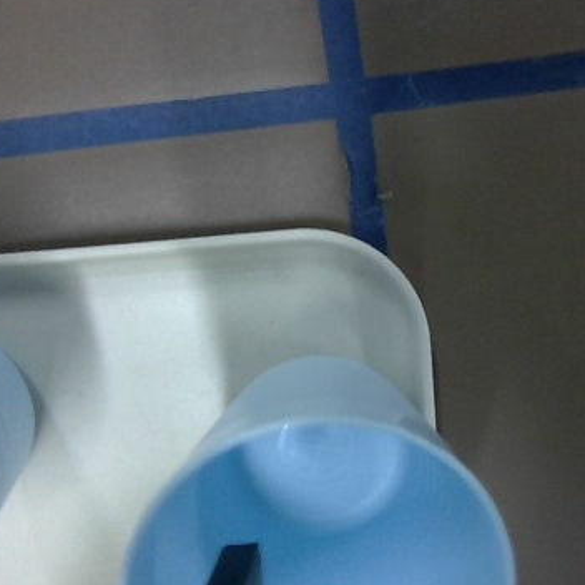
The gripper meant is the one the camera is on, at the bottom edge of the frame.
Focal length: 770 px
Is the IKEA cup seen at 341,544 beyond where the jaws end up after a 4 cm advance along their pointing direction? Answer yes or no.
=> Yes
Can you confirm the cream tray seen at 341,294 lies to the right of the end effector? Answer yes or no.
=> No
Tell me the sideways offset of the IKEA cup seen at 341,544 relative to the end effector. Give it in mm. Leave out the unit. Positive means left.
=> 23
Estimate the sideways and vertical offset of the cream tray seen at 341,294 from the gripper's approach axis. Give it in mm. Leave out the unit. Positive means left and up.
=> (23, 52)
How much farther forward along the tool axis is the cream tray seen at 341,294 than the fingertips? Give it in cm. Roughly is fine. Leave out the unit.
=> 6
